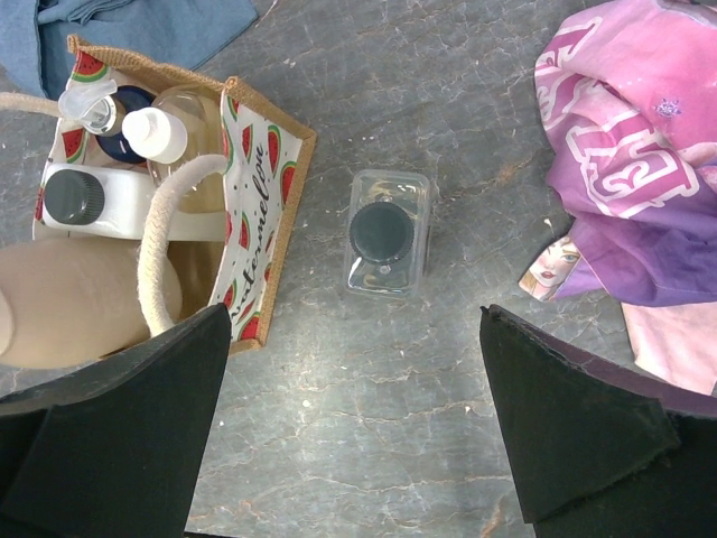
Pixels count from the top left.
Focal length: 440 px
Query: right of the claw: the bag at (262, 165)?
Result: No.
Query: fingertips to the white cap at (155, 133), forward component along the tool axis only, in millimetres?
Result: About 145 mm.
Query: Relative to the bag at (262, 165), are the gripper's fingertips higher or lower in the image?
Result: Lower.
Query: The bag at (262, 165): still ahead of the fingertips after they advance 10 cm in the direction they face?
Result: Yes.
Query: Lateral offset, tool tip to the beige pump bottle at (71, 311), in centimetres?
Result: Left 17.6 cm.
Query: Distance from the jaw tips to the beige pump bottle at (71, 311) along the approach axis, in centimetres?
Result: About 7.0 cm.
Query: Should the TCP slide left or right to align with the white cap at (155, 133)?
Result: Left.
